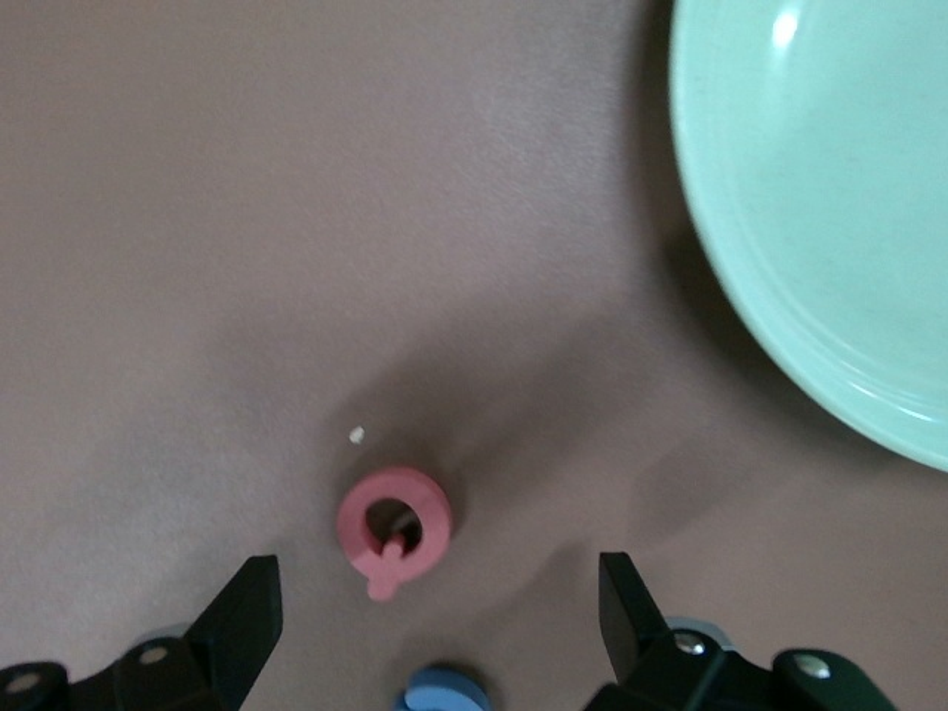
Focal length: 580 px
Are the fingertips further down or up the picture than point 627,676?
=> Up
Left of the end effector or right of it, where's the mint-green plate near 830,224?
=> Right
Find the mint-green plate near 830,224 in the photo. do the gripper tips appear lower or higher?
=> Lower
